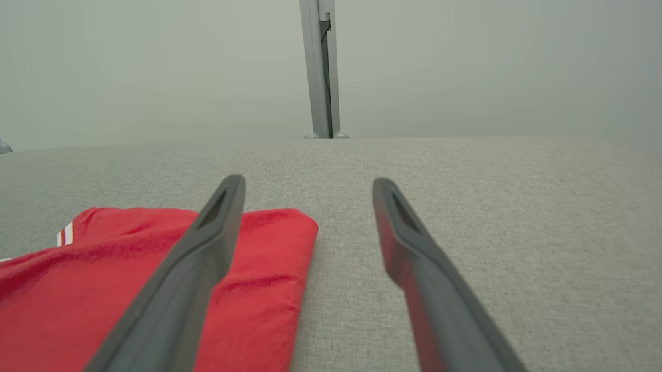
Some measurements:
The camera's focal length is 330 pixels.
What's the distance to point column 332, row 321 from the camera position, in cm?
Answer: 21.2 centimeters
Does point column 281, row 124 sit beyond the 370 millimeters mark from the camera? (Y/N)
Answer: Y
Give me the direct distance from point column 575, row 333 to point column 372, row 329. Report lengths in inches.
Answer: 4.7 inches
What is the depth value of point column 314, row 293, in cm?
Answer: 22.9 centimeters
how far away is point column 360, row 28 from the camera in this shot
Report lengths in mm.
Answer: 625 millimeters
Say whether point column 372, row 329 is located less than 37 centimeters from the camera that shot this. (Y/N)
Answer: Y
